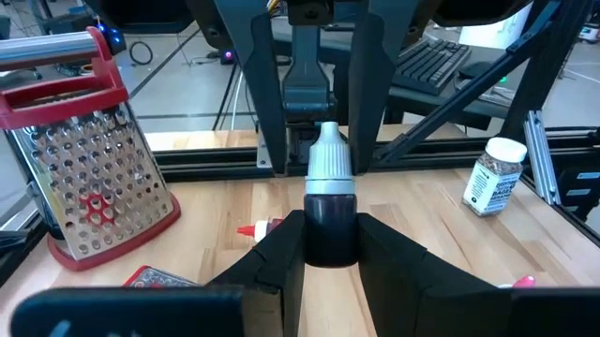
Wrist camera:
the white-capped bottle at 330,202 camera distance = 0.097 m
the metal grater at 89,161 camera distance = 0.319 m
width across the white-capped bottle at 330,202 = 0.016 m
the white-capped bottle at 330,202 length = 0.050 m
